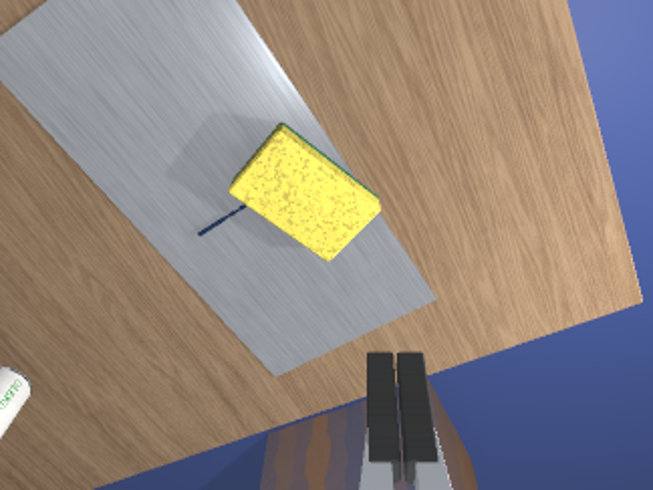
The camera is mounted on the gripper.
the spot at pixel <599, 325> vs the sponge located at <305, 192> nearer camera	the sponge located at <305, 192>
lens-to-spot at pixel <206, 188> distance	49cm
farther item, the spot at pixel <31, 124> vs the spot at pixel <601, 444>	the spot at pixel <601, 444>
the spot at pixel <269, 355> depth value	60cm
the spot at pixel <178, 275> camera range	55cm
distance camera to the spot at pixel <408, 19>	41cm
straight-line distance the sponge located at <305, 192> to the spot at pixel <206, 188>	10cm
